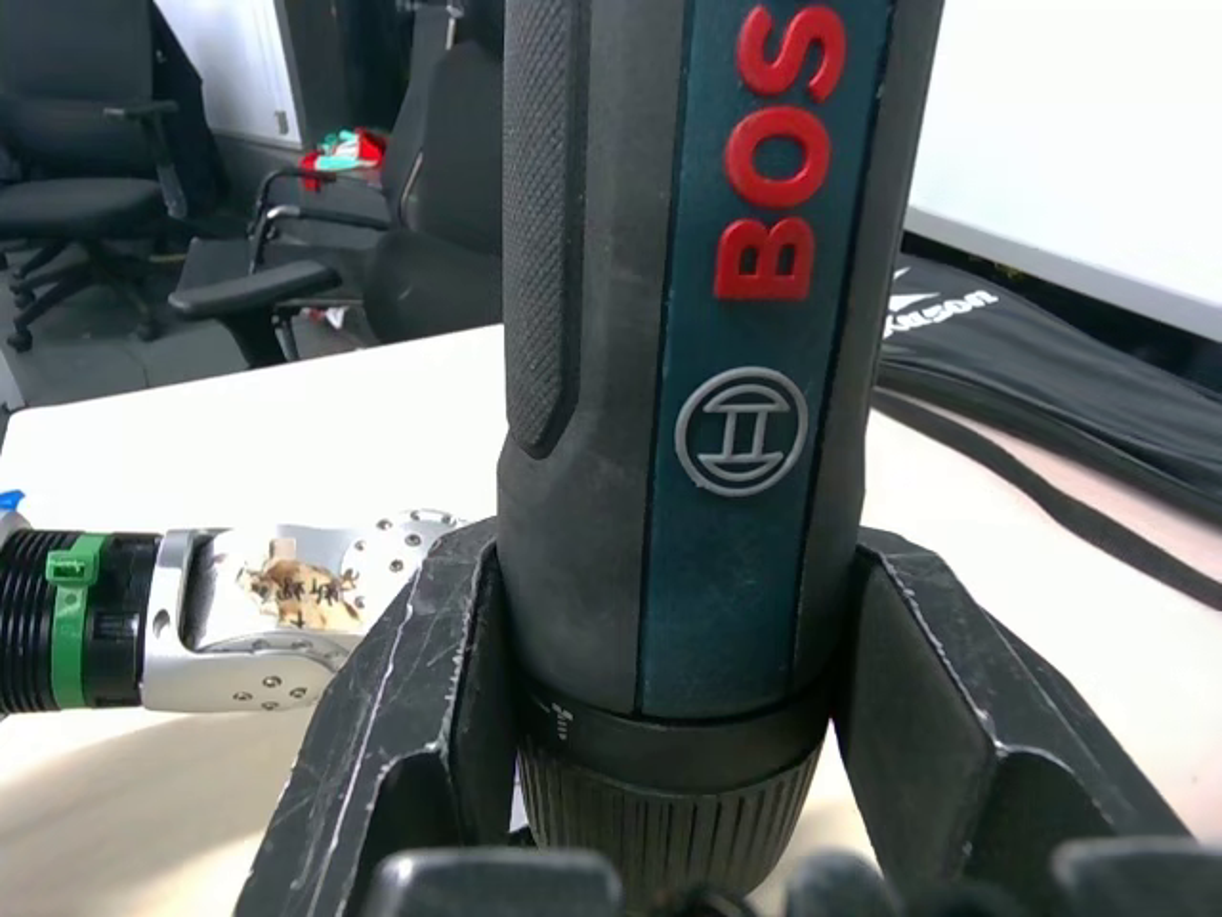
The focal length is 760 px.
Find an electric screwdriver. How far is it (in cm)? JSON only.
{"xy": [711, 153], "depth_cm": 5.8}
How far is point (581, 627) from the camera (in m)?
0.072
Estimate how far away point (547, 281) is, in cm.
6.4
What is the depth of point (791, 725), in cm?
7.8
